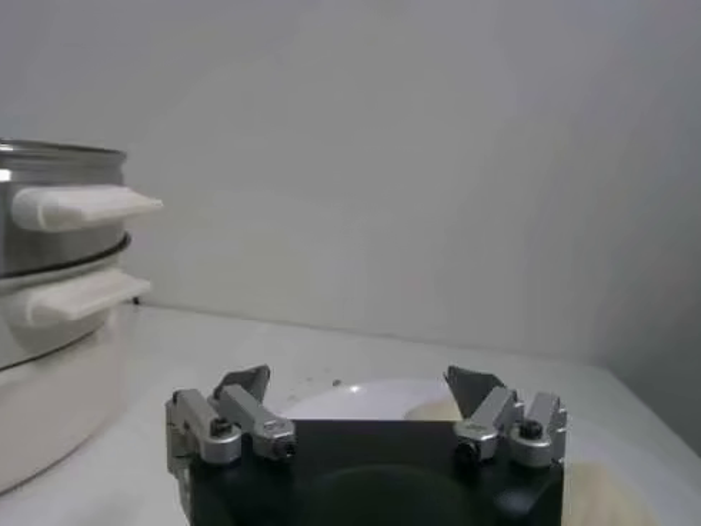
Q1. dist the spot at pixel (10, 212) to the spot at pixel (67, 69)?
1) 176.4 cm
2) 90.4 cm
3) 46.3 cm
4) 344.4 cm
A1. 3

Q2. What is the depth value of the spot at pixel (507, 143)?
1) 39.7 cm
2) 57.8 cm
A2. 2

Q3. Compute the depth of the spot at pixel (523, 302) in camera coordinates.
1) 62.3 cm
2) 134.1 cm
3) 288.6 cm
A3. 1

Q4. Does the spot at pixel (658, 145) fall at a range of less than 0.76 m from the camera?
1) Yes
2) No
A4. 1

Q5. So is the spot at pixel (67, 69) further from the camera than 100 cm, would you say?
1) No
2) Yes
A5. 1

